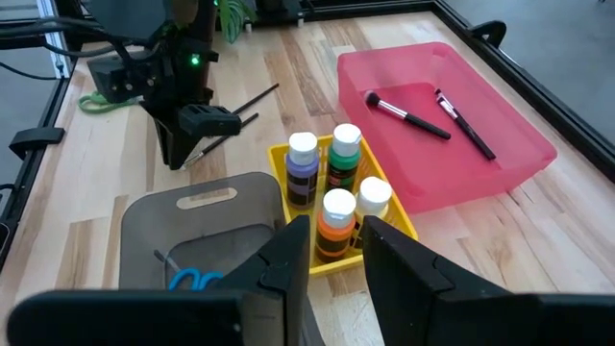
For the longest reach from an image edge to the red tray at <440, 174>, should the arm enter from the right or left edge?

left

If a curtain were drawn across the photo starting from the left edge, would the red tray at <440, 174> be hidden before the centre is?

no

